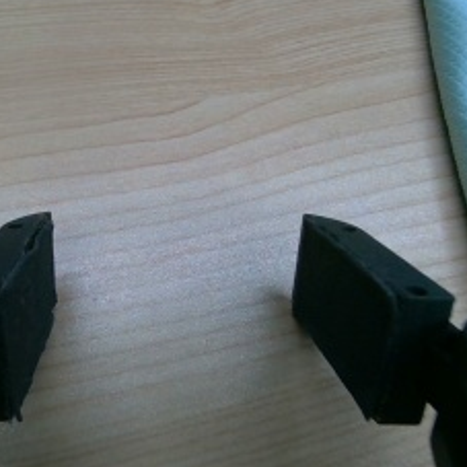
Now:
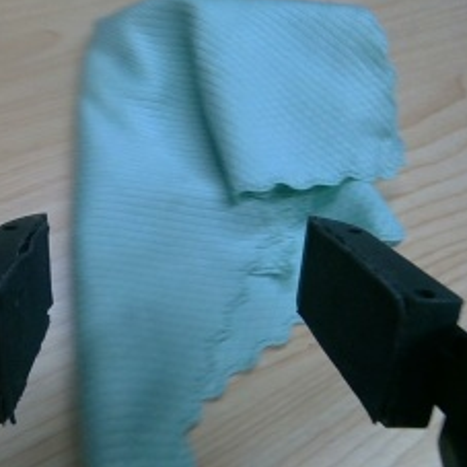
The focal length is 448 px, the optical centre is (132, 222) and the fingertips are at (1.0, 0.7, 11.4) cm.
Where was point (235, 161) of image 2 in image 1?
out of view
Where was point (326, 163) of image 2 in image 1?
out of view
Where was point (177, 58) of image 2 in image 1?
out of view
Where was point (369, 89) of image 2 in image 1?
out of view
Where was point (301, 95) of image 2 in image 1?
out of view
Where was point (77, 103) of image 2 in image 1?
out of view
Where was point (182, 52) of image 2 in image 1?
out of view
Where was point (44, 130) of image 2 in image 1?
[384, 5]
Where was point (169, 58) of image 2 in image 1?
out of view
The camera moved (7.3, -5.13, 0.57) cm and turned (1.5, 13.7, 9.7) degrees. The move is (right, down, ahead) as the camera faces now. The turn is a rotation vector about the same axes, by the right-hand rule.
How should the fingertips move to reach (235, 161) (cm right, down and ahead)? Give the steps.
Same point in image 1: out of view, so can't triangulate
Depth ≈ 16.4 cm
Right of the camera = (x − centre x) × depth ÷ focal length = (235 − 132) × 16.4 ÷ 448 = 3.8 cm
Down from the camera = (y − centre y) × depth ÷ focal length = (161 − 222) × 16.4 ÷ 448 = -2.2 cm
Offset = (right, down, depth) − fingertips = (3.8, -2.2, 16.4) − (1.0, 0.7, 11.4) = (2.8, -2.9, 5.0) cm
Between the fingers? no
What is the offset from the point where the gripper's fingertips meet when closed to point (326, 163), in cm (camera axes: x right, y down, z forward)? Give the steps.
Same point in image 1: out of view, so can't triangulate
Depth ≈ 16.8 cm
Right of the camera = (x − centre x) × depth ÷ focal length = (326 − 132) × 16.8 ÷ 448 = 7.3 cm
Down from the camera = (y − centre y) × depth ÷ focal length = (163 − 222) × 16.8 ÷ 448 = -2.2 cm
Offset = (right, down, depth) − fingertips = (7.3, -2.2, 16.8) − (1.0, 0.7, 11.4) = (6.3, -2.9, 5.4) cm
Between the fingers? no
